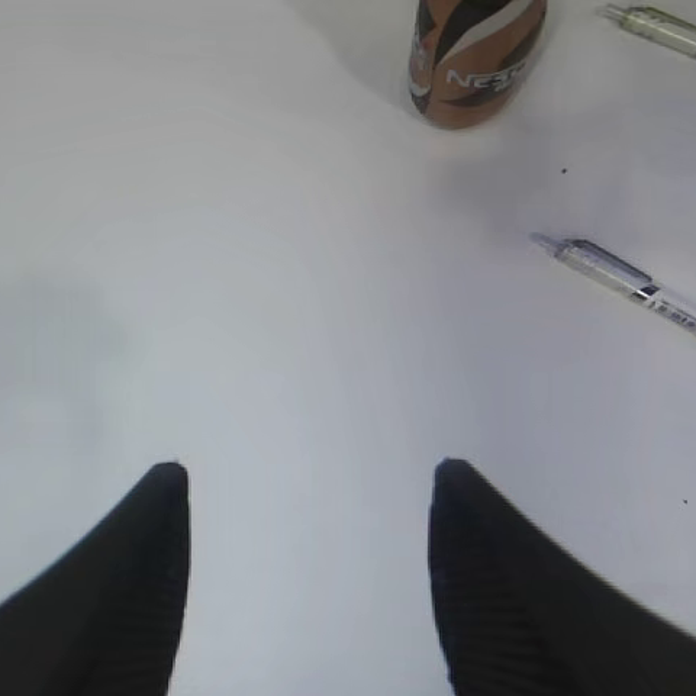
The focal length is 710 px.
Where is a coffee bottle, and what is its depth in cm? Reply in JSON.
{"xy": [473, 44], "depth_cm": 30.6}
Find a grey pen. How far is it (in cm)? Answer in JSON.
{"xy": [579, 254], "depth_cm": 37.0}
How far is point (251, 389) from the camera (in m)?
0.38
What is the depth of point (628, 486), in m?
0.36
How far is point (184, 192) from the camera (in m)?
0.40
